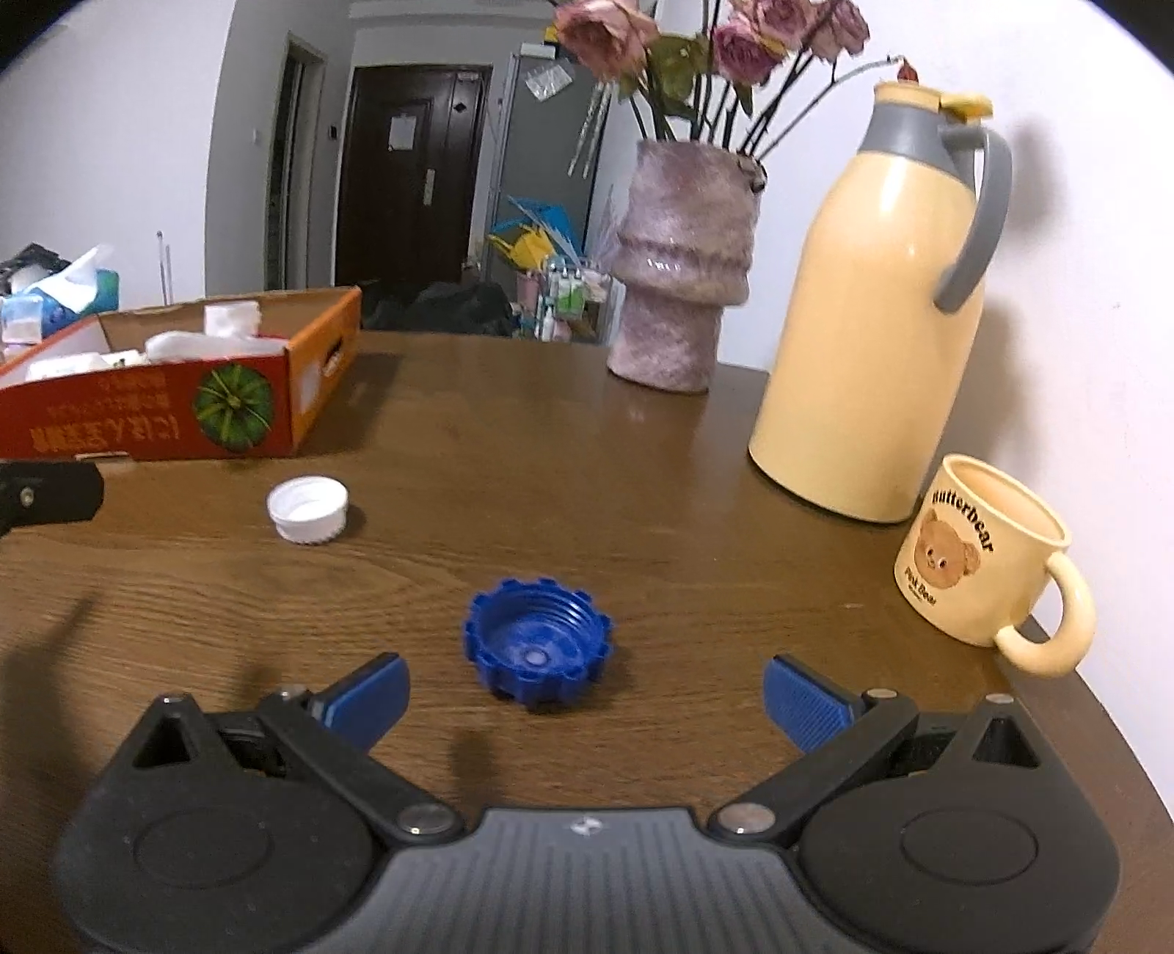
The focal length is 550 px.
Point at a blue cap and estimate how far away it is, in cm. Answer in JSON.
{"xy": [540, 644], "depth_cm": 20.3}
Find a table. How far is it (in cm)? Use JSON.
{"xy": [514, 441], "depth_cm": 37.1}
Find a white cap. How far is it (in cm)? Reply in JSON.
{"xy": [307, 508], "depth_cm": 24.2}
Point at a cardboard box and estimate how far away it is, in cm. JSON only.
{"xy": [169, 412], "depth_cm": 26.6}
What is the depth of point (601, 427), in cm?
41.4
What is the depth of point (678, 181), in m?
0.397
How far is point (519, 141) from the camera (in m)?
2.343
